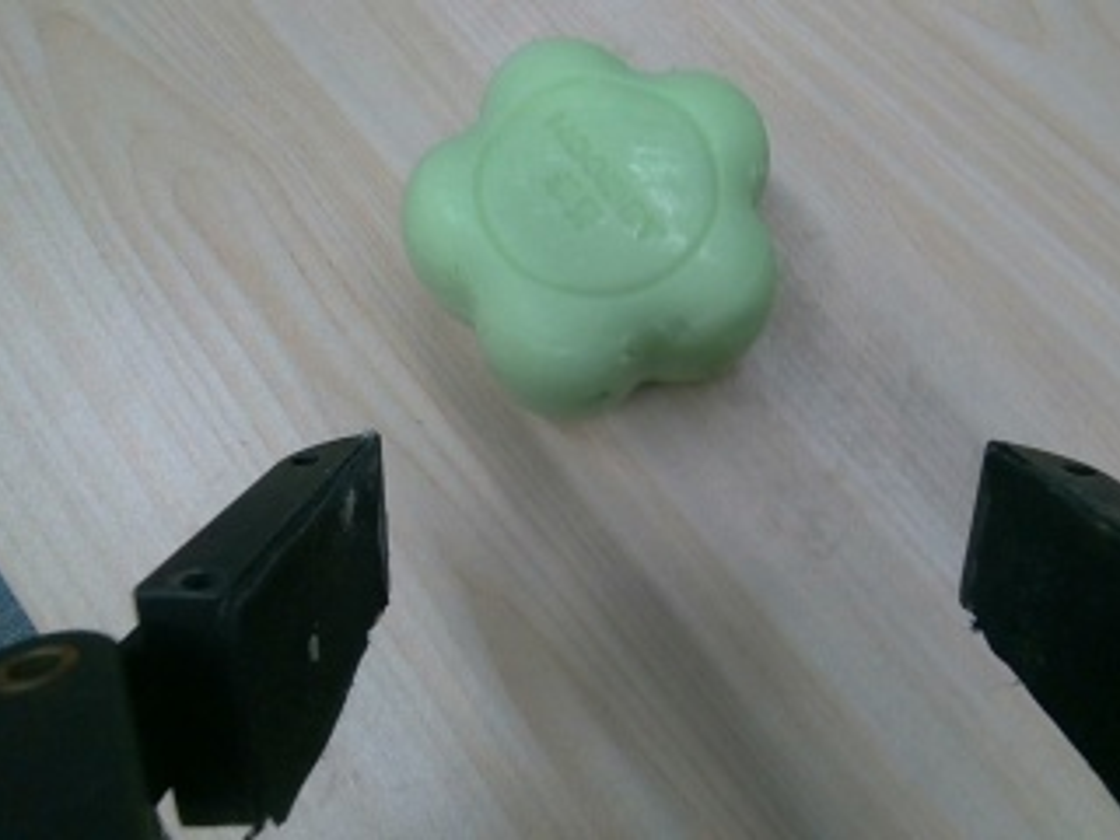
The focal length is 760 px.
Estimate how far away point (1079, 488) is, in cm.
7.9
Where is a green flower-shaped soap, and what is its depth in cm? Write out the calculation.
Position in the image: (589, 243)
Opposite edges: (408, 237), (757, 217)
Size in pixels = sqrt((757 - 408)^2 + (237 - 217)^2) = 350 px
True size: about 5.7 cm
Distance from the camera = focal length * true size / size in pixels = 760 * 5.7 / 350 = 12.4 cm
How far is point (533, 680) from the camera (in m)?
0.140
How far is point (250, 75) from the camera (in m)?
0.165
